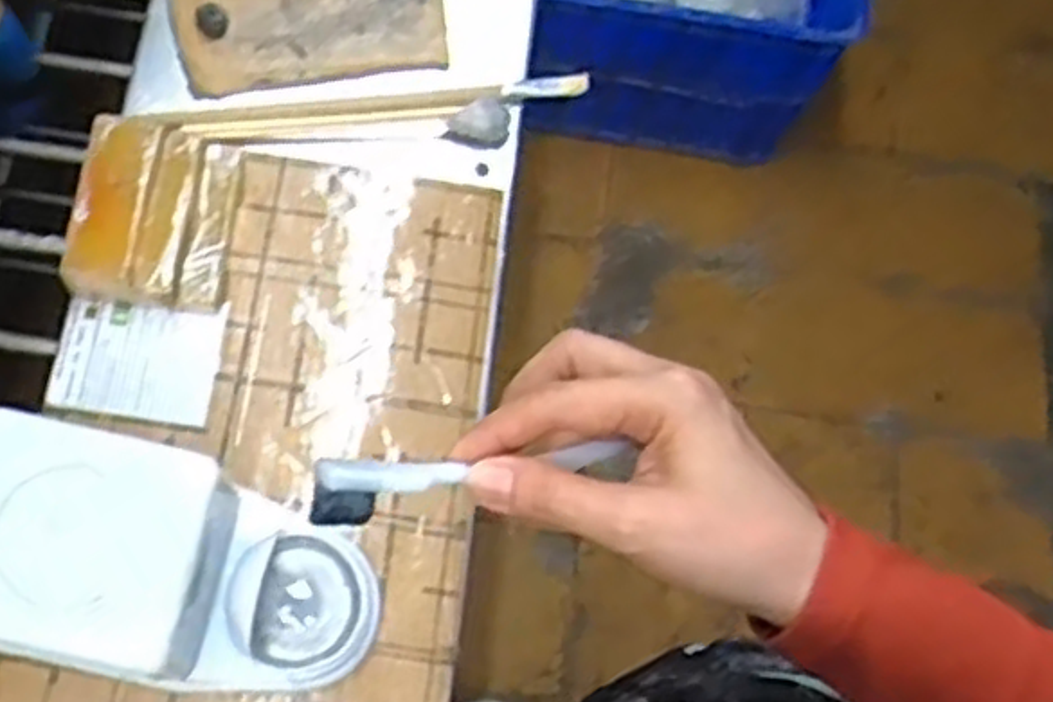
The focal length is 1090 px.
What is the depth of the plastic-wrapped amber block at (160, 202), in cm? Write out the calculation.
Edges: (157, 118), (132, 304)
Actual size: about 10.4 cm
Size in the image = sqrt((157 - 132)^2 + (304 - 118)^2) = 188 px
Distance from the camera = focal length * actual size / size in the image = 1090 * 10.4 / 188 = 60.3 cm
